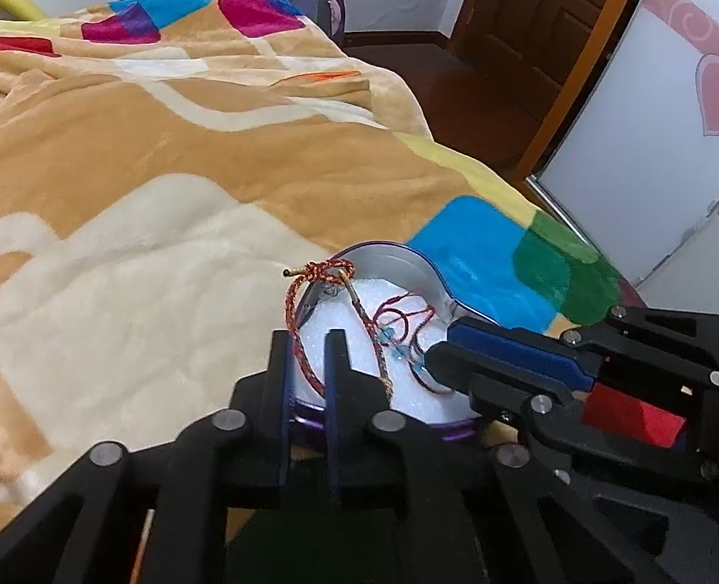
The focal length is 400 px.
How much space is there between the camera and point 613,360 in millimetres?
122

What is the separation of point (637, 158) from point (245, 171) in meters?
1.078

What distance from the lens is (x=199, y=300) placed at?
18.2 cm

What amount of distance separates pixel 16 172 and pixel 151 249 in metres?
0.102

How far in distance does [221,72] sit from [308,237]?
1.057 feet

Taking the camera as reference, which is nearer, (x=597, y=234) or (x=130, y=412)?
(x=130, y=412)

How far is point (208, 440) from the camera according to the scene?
2.83 inches

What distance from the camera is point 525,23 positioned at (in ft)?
4.608

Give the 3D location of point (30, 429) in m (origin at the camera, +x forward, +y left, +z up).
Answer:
(0.121, 0.136, -0.065)

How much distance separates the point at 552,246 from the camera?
270 millimetres

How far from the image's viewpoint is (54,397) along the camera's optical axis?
0.436 feet

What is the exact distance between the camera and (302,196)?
0.753 feet

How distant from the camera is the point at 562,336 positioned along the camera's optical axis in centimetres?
13.3

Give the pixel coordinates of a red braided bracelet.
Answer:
[298,305]

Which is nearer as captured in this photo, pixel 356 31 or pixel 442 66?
pixel 356 31

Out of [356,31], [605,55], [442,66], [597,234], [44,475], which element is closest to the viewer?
[44,475]

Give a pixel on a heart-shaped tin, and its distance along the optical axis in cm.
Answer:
(415, 266), 19.0 cm

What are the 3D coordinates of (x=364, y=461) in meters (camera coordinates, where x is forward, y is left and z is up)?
(0.076, -0.002, -0.034)

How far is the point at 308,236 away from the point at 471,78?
1.906 meters
